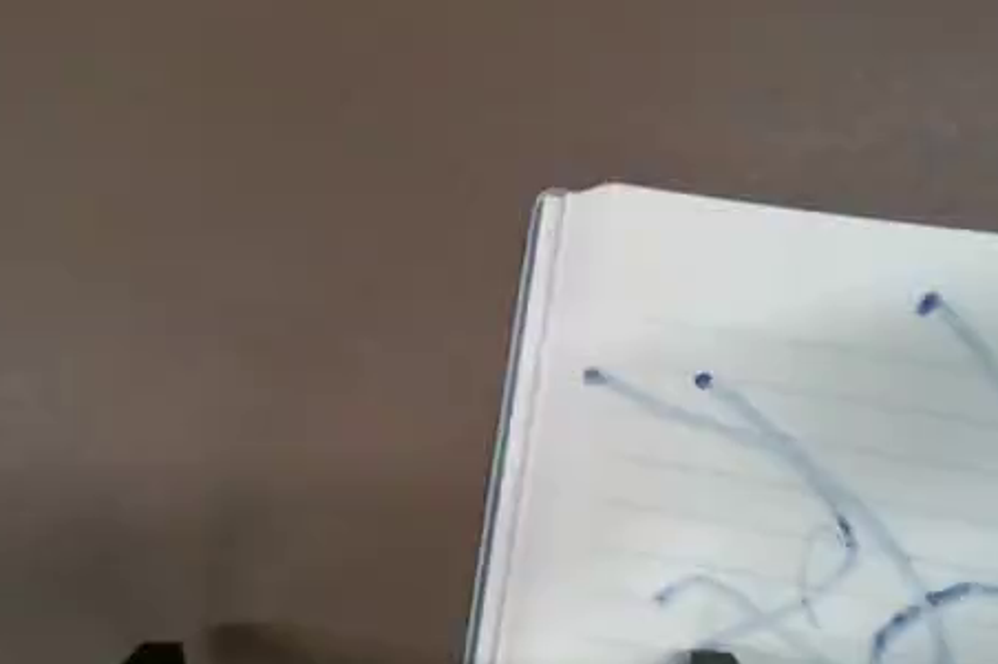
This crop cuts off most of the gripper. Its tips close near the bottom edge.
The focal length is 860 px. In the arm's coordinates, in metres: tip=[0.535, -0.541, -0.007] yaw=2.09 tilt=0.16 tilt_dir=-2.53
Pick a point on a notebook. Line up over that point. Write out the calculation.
Notebook: at (868, 457)
Spot straight below the gripper: (442, 660)
Offset right in the image: about 0.072 m
Offset up in the image: about 0.038 m
Image right, in the arm's axes = (cos(yaw), sin(yaw)) = (cos(2.09), sin(2.09)) = (-0.496, 0.868)
Image up, in the arm's axes = (-sin(yaw), cos(yaw)) = (-0.868, -0.496)
Move = offset right * image right + offset up * image up = 0.072 * (-0.496, 0.868) + 0.038 * (-0.868, -0.496) = (-0.069, 0.044) m
New position = tip + move = (0.535, -0.541) + (-0.069, 0.044) = (0.466, -0.497) m
Length of the move = sqrt((-0.069)^2 + 0.044^2) = 0.082 m
Lined up to begin with (within 0.02 m)? 0.082 >= 0.02, so no
